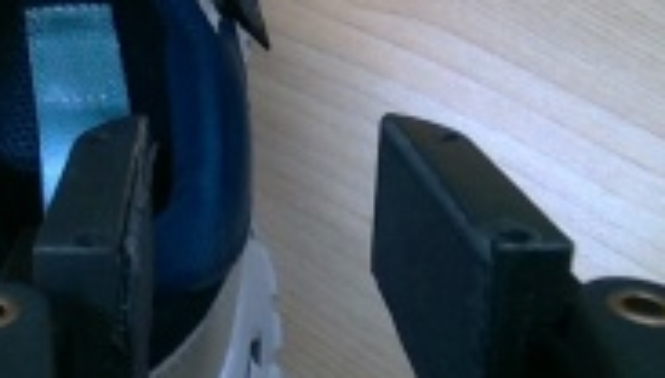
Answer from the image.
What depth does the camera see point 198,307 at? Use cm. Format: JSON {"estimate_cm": 13.3}
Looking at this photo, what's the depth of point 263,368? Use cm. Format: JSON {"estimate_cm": 19.3}
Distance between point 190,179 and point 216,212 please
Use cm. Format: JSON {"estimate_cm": 0.9}
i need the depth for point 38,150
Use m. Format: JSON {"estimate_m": 0.157}
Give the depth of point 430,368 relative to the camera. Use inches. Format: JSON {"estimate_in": 3.5}
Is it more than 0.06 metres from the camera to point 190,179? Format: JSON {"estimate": true}
